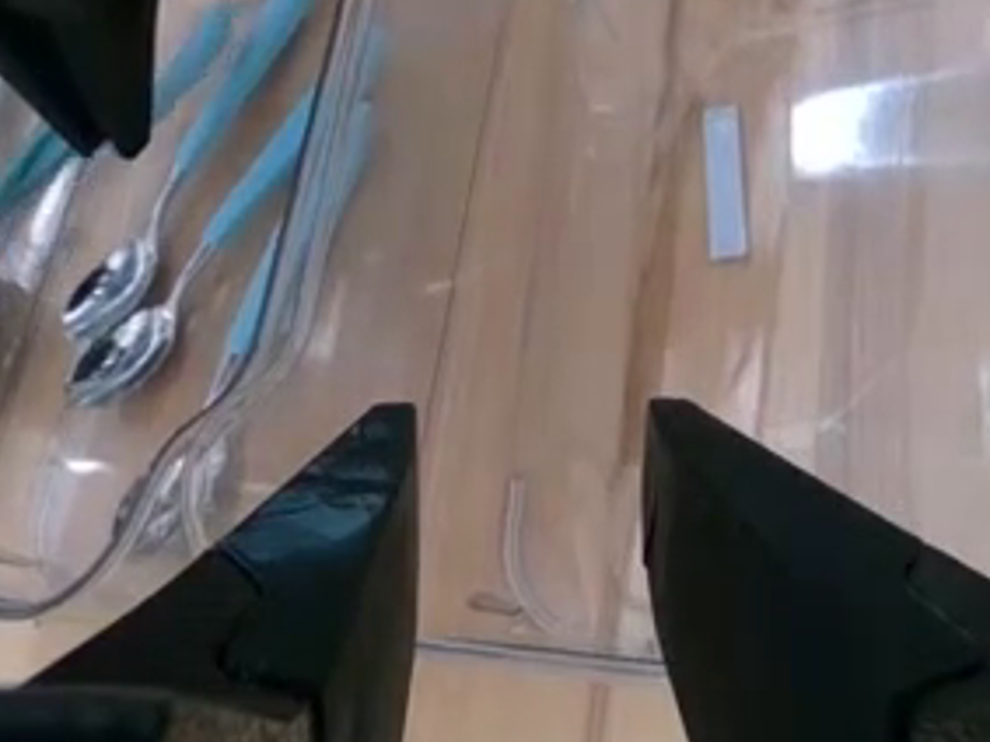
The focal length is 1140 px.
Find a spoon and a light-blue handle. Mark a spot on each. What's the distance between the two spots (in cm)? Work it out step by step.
Spoon: pixel (124, 358), depth ~ 37.9 cm
Light-blue handle: pixel (285, 8), depth ~ 40.9 cm
Difference in the image plane ~ 13.4 cm
Depth difference = 40.9 - 37.9 = 3.0 cm
Distance = sqrt(difference in the image plane**2 + depth difference**2) = sqrt(13.4**2 + 3.0**2) = 13.7 cm
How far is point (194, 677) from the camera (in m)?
0.06
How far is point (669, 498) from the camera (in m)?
0.09
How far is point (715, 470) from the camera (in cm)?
8.7
